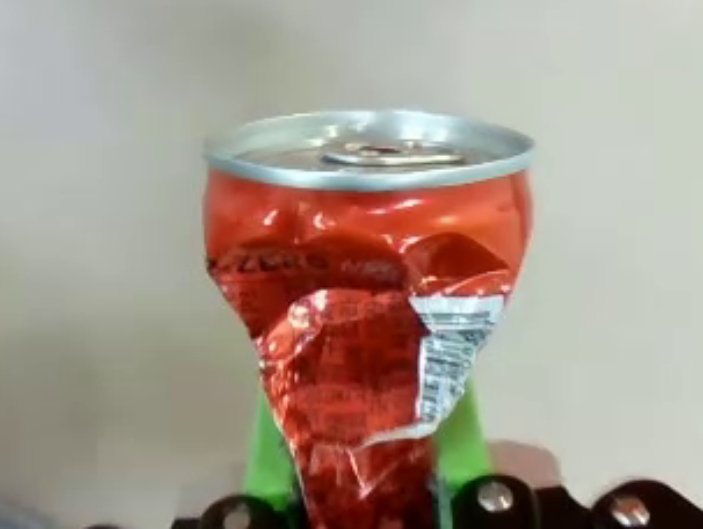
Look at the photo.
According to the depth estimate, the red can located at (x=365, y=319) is eleven centimetres from the camera.
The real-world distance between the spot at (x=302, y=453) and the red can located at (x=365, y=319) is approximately two centimetres.
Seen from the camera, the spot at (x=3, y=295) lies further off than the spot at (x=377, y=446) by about eleven centimetres.
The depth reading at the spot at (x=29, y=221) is twenty-two centimetres.
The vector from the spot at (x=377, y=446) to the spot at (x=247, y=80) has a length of fourteen centimetres.
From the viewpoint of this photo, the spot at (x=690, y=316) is twenty-seven centimetres away.
